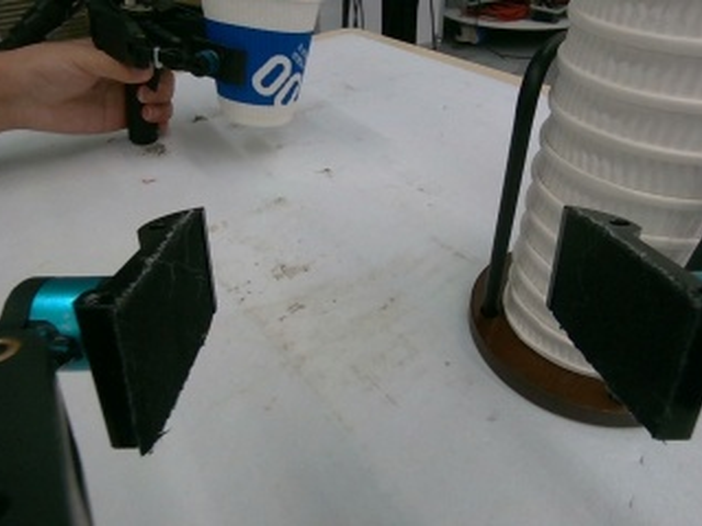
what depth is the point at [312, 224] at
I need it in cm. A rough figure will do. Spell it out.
thirty-one centimetres
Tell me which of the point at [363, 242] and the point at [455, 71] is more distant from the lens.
the point at [455, 71]
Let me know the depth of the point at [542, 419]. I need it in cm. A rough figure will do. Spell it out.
twenty centimetres
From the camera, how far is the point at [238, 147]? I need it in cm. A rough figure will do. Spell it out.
forty centimetres
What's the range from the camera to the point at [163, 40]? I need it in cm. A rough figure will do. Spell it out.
thirty-two centimetres
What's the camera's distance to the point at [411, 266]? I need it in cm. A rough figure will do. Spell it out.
twenty-seven centimetres
